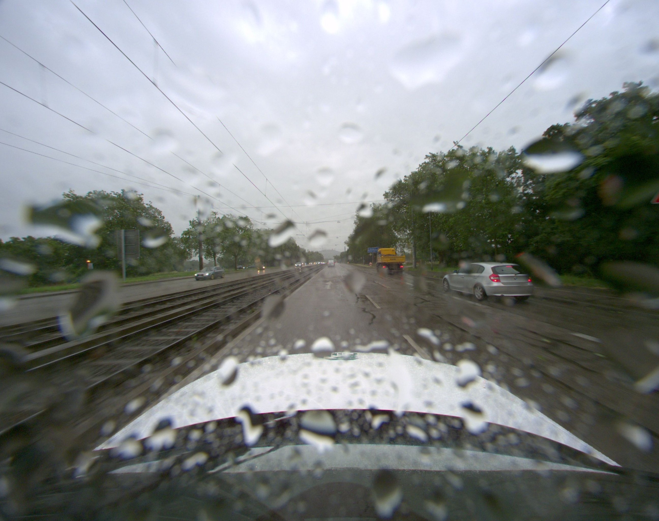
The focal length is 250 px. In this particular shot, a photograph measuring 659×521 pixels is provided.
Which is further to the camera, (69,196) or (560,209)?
(69,196)

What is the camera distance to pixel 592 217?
442 inches

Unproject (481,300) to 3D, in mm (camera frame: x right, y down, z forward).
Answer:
(5398, 1487, 9058)

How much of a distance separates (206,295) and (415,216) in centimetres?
2961

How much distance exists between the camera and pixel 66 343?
5.57 meters

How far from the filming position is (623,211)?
9405 millimetres

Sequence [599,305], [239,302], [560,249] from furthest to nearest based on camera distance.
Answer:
1. [560,249]
2. [239,302]
3. [599,305]

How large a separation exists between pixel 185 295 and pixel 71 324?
21.5 feet

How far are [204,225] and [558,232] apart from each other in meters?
52.9

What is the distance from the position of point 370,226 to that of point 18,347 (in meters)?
59.2

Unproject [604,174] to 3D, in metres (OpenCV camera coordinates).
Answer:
(9.28, -2.87, 8.46)

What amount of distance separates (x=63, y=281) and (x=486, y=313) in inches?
1630

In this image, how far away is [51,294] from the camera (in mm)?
16573

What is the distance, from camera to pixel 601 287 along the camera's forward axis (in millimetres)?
10266

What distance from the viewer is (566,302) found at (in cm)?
843

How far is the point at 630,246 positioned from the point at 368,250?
156 ft

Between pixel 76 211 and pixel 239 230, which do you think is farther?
pixel 239 230

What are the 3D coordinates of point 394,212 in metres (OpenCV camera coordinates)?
(10.67, -8.14, 43.57)

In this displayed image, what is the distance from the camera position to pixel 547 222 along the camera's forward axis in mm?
16342

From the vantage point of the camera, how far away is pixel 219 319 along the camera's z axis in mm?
7645

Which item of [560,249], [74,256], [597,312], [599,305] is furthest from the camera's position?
[74,256]

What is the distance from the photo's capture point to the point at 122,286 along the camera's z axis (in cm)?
2186
